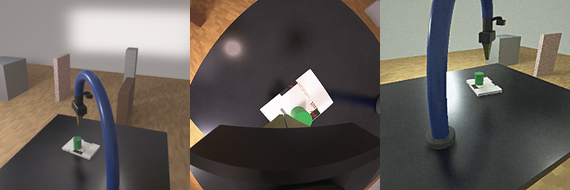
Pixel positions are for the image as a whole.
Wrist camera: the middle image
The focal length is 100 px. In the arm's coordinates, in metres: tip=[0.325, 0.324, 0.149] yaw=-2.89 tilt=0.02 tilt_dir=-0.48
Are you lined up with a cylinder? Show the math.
Cylinder: pixel (301, 115)
Going straight down, the gripper lands at: (281, 104)
Offset right in the picture ≈ 0.046 m
Offset up in the picture ≈ -0.014 m
Picture right, in the arm's axes = (cos(yaw), sin(yaw)) = (cos(-2.89), sin(-2.89)) = (-0.969, -0.249)
Picture up, in the arm's axes = (-sin(yaw), cos(yaw)) = (0.249, -0.969)
Move = offset right · picture right + offset up · picture up = 0.046 · (-0.969, -0.249) + (-0.014) · (0.249, -0.969) = (-0.048, 0.002) m
New position = tip + move = (0.325, 0.324) + (-0.048, 0.002) = (0.277, 0.326) m
Distance to move = √((-0.048)² + 0.002²) = 0.048 m
Lined up (within 0.02 m)? 0.048 ≥ 0.02, so no
